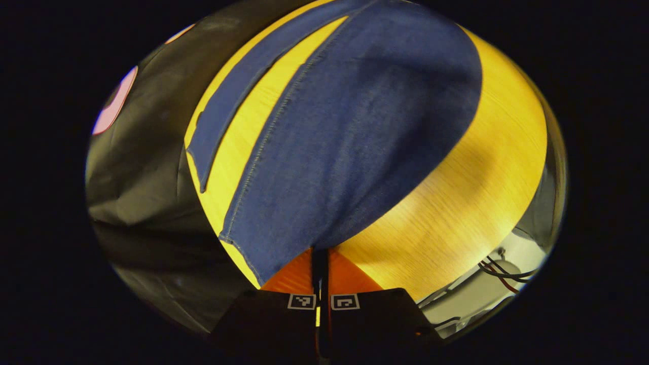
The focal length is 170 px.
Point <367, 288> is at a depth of 2.9 inches.
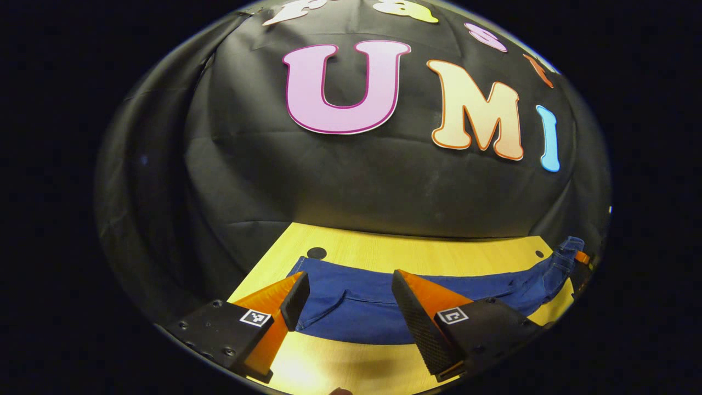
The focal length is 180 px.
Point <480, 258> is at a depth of 15.9 inches.
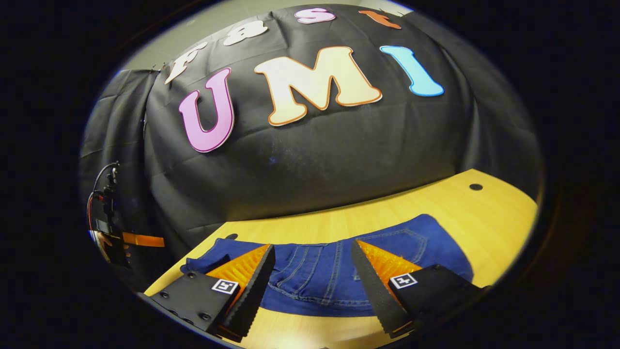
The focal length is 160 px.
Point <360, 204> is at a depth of 19.7 inches.
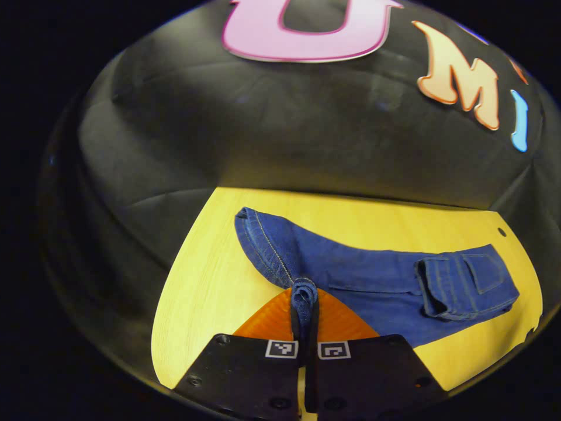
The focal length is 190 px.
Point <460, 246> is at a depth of 11.6 inches.
